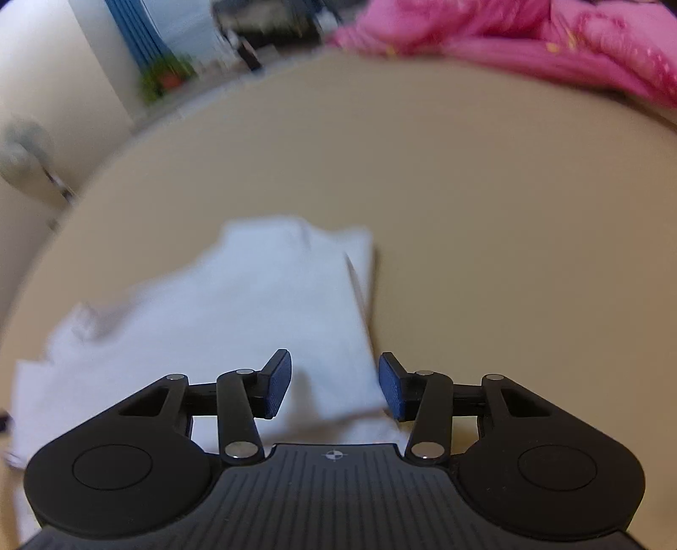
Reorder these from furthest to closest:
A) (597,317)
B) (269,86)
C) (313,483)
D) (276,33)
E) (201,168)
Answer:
(276,33) > (269,86) > (201,168) > (597,317) > (313,483)

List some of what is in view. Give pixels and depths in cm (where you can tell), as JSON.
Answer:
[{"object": "plant", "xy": [162, 74], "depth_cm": 157.6}, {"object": "pink garment", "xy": [529, 39]}]

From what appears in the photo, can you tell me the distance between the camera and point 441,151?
0.355 m

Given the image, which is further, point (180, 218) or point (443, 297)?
point (180, 218)

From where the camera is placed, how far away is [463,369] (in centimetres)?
19.0

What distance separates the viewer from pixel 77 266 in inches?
20.10

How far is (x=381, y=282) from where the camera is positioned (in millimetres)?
254

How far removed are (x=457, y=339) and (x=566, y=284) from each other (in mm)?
103

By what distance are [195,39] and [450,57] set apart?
2135 mm

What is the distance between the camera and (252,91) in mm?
922

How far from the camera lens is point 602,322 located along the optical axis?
0.170m

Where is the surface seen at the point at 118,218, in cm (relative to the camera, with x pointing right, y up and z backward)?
(-49.3, 15.0, -57.8)

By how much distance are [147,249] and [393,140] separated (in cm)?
39.9

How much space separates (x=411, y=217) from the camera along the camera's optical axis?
294 millimetres

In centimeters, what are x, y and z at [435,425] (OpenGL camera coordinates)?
(2.3, -3.3, -6.8)

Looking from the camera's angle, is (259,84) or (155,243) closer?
(155,243)

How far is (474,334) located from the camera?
203 millimetres

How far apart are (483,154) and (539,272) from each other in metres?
0.187
